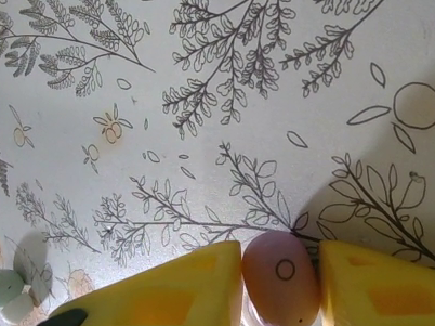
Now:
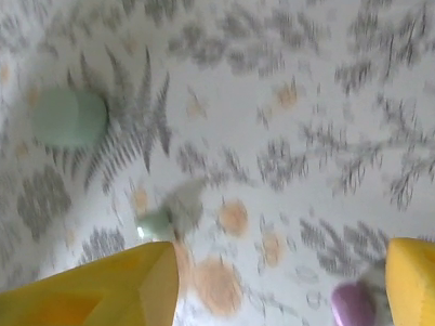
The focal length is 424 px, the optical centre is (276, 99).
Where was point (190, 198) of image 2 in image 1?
[39, 256]
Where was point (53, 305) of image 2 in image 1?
on the gripper
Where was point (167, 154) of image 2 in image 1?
[7, 194]
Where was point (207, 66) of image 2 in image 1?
[21, 73]
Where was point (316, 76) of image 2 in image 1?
[140, 102]
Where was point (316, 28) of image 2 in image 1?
[131, 22]
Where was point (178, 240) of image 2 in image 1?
[36, 305]
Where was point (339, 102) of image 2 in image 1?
[173, 148]
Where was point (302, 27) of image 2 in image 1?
[114, 20]
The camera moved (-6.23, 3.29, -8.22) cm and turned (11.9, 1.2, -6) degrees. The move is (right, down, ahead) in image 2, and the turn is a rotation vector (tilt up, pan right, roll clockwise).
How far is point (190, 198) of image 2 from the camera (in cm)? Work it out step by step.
Match in image 1: (39, 256)
Lens distortion: small
Corrected for the turn = (39, 256) rotated by (-11.9, -1.2, 6) degrees = (-20, 338)
Disparity in x = -20 - 190 = -210 px
Pixels from centre = -20 - 276 = -296 px
Depth = (focal length * move right - pixels from centre * move ahead) / disparity = (424 * (-6.23) - (-296) * (-8.22)) / (-210) = (-2641.52 - 2433.12) / (-210) = -5074.64 / (-210) = 24.2 cm
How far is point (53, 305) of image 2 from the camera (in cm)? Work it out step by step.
Match in image 1: it moves with the camera, so can't triangulate
Depth by eye ≈ 7.0 cm
